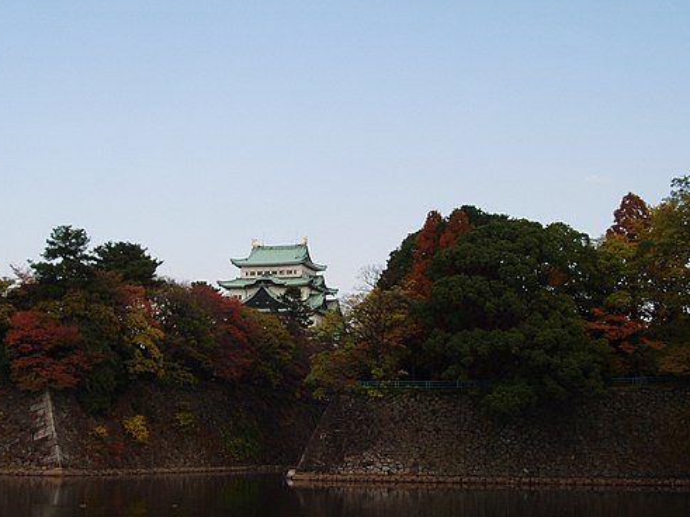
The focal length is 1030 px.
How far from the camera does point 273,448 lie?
4961 cm

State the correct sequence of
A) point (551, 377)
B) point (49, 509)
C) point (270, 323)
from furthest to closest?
point (270, 323), point (551, 377), point (49, 509)

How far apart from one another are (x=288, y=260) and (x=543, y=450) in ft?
142

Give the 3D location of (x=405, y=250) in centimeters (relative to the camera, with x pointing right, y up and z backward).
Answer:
(289, 36, -4928)

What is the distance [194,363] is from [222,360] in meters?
1.71

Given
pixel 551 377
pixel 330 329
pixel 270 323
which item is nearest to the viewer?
pixel 551 377

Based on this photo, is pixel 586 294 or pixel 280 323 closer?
pixel 586 294

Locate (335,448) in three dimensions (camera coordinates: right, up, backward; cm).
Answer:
(-37, -718, -3842)

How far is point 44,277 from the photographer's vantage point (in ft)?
140

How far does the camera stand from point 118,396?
1740 inches

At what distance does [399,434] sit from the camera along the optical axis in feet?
124

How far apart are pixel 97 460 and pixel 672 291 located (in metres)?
23.0

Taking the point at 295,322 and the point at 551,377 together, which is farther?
the point at 295,322

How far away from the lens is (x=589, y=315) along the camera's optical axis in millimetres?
38598

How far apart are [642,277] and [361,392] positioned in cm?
1137

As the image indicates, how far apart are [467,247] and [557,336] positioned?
466cm

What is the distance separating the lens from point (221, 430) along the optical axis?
46963mm

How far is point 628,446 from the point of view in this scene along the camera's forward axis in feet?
116

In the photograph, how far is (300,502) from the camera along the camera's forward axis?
29976 millimetres

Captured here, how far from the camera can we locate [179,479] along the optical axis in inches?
1575

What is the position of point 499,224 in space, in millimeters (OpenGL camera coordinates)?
(5697, 1259, -38040)

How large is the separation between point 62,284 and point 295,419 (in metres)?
14.9
